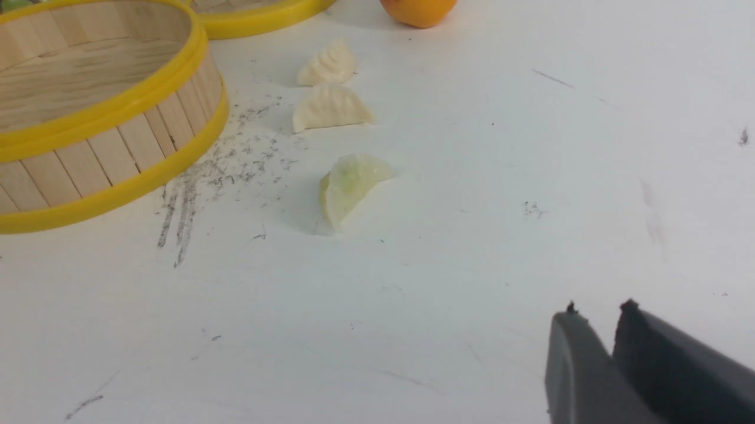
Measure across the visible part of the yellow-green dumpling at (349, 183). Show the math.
True size: about 4.7 cm
Edge pixels: (322, 211), (376, 157)
Apparent size = sqrt((376 - 322)^2 + (211 - 157)^2) = 76 px
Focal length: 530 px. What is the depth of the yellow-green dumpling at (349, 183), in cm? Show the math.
Depth = focal length * true size / apparent size = 530 * 4.7 / 76 = 32.8 cm
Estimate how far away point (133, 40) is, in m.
0.452
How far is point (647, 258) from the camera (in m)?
0.268
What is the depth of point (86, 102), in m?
0.390
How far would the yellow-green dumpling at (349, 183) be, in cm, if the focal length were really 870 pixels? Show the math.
Depth = focal length * true size / apparent size = 870 * 4.7 / 76 = 53.8 cm
